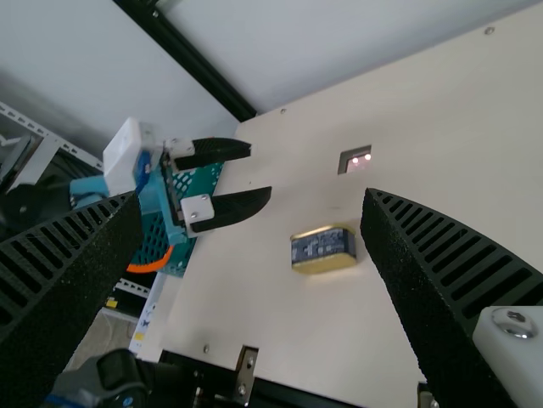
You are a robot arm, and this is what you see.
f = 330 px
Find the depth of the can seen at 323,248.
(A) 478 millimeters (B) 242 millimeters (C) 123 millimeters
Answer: (A) 478 millimeters
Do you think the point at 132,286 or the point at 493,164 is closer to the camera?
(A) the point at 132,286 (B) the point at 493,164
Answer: (B) the point at 493,164
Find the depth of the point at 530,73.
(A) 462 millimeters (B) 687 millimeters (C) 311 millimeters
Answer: (A) 462 millimeters
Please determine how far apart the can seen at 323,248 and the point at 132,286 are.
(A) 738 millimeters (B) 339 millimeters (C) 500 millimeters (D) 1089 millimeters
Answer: (D) 1089 millimeters
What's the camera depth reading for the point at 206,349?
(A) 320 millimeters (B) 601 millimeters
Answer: (B) 601 millimeters
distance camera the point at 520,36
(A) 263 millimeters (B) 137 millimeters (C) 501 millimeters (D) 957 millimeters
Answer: (C) 501 millimeters
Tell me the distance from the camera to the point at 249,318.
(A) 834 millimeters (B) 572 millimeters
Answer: (B) 572 millimeters
